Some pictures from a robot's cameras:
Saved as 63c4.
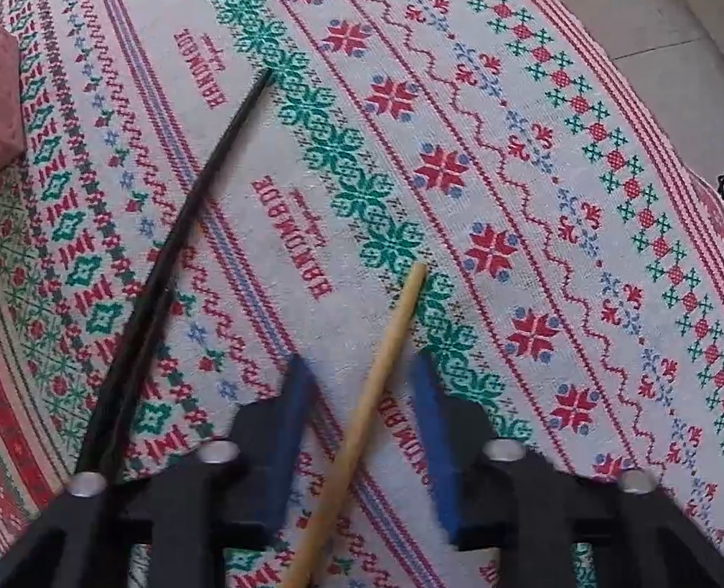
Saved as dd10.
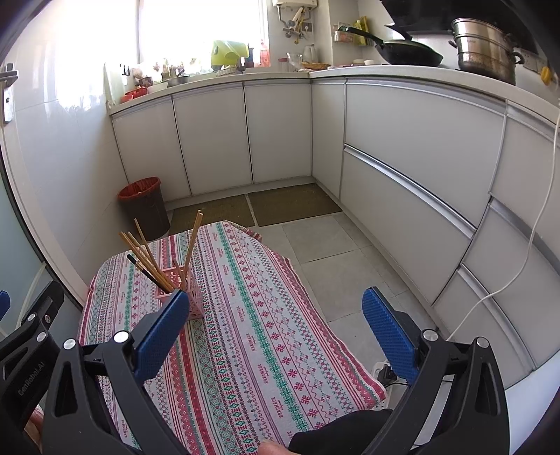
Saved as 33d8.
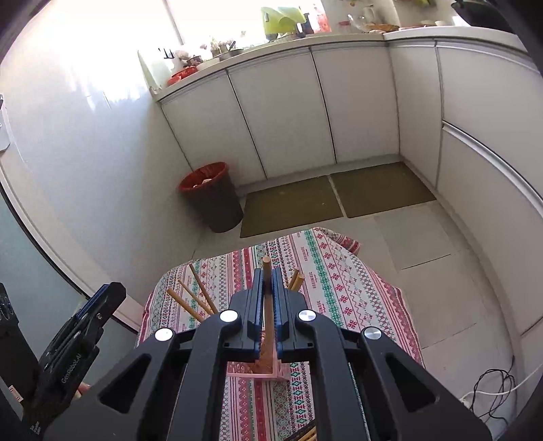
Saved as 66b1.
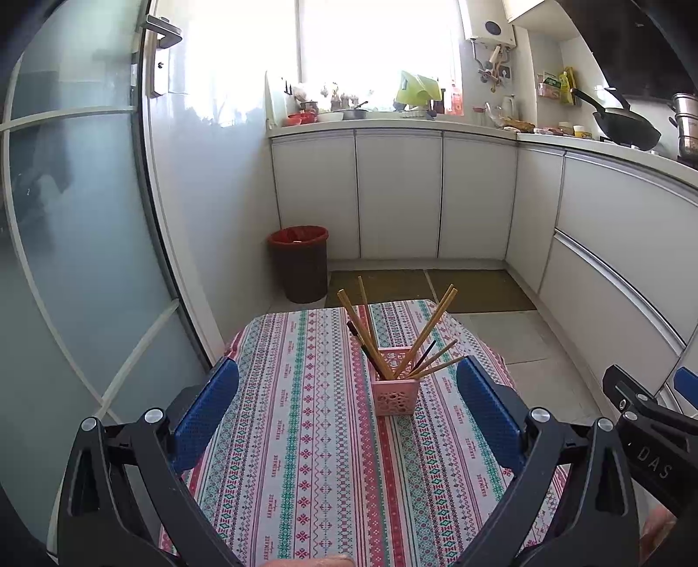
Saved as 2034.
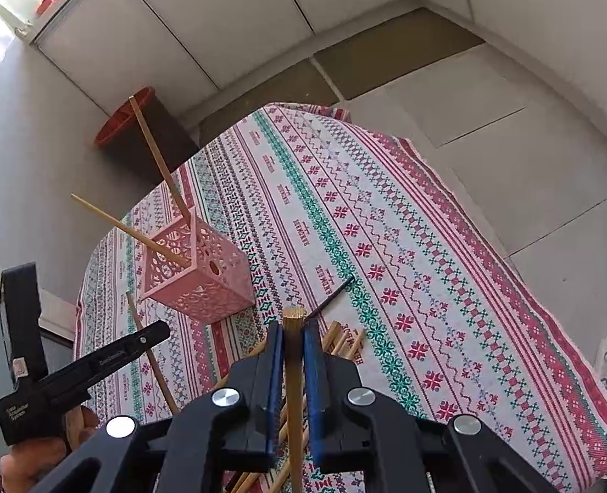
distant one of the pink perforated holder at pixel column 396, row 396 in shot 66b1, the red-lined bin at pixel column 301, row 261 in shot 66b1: the red-lined bin
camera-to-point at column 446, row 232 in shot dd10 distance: 48.0 cm
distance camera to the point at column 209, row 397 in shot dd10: 28.5 cm
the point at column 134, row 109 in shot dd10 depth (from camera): 88.0 cm
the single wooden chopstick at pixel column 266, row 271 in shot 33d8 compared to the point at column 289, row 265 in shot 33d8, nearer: the single wooden chopstick at pixel column 266, row 271 in shot 33d8
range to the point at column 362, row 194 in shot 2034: 36.9 cm
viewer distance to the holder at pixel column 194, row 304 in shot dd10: 39.7 cm
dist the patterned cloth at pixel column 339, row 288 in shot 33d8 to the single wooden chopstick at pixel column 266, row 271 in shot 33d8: 32.4 cm
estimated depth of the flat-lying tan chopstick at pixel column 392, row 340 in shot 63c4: 12.5 cm
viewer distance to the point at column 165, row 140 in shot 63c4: 13.2 cm
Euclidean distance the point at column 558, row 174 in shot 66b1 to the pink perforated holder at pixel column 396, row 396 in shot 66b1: 101.7 cm
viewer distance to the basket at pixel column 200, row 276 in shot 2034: 29.6 cm
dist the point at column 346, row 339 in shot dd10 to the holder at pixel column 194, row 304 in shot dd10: 49.6 cm
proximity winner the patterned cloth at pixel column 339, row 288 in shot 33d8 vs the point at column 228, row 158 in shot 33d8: the patterned cloth at pixel column 339, row 288 in shot 33d8
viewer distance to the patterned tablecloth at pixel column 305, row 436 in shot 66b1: 39.5 cm
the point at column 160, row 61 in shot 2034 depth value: 98.7 cm
